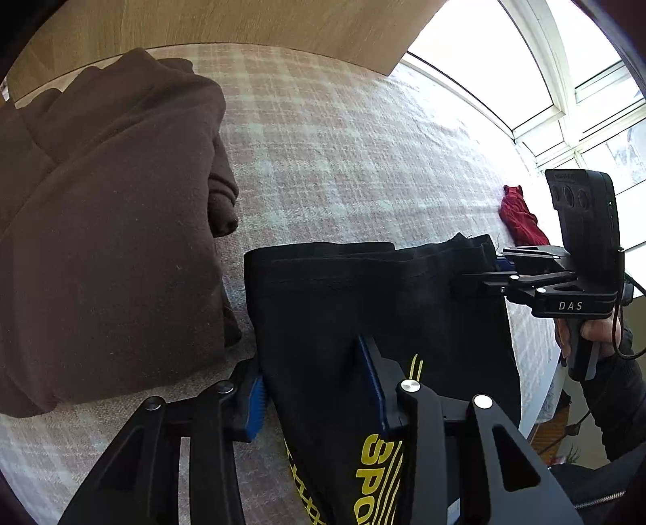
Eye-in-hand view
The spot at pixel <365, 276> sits 13.3 centimetres from the camera.
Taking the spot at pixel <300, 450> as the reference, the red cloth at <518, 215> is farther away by 21.7 centimetres.
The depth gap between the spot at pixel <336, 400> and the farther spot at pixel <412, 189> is 9.2 centimetres.
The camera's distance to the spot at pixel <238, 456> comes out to 9.7 centimetres.
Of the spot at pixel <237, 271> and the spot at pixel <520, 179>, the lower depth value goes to the spot at pixel <237, 271>.
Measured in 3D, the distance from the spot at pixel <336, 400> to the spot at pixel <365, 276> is 6.6 centimetres.
